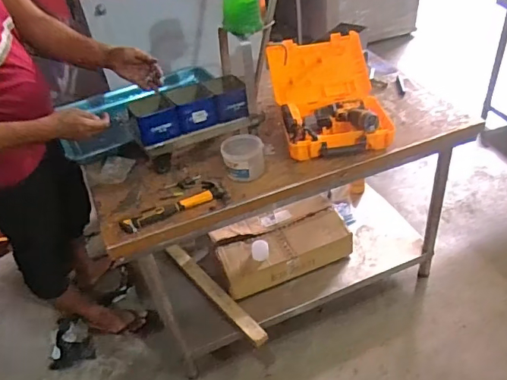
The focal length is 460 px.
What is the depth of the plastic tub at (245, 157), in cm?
129.3
